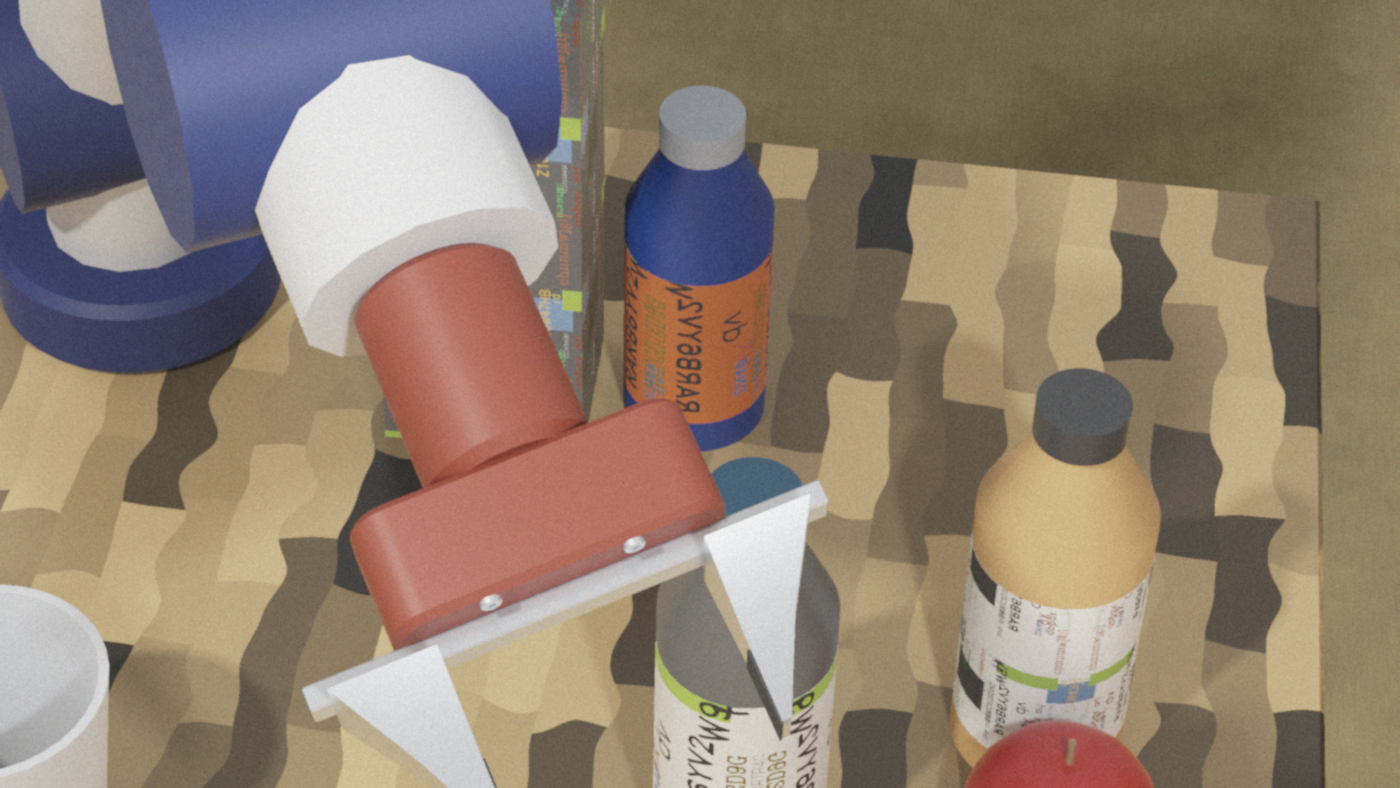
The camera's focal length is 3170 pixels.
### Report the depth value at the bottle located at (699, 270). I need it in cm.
It's 111.2 cm away.

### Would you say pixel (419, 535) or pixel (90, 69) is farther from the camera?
Pixel (90, 69) is the more distant one.

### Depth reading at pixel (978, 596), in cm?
About 102.2 cm from the camera.

